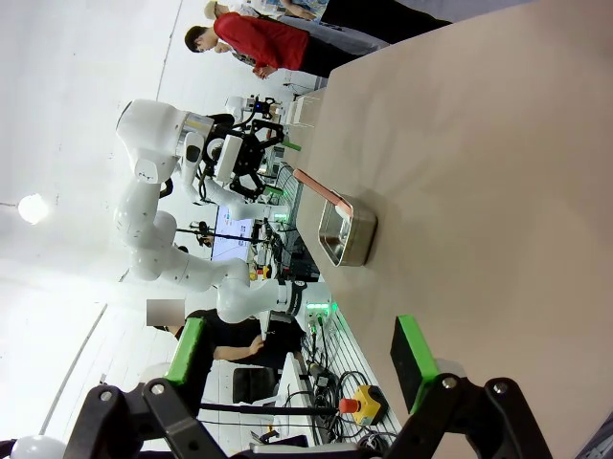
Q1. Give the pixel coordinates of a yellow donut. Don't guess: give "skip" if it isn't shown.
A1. skip

Q2. From this vantage point, how far off is pixel (552, 195) in m? Tell me briefly.
A2. 0.28 m.

Q3. If you measured from the camera, would the table near (479, 191) or pixel (94, 144) be closer? Tell me briefly. Don't guess: give "skip" if it isn't shown.
A3. The table near (479, 191), I think.

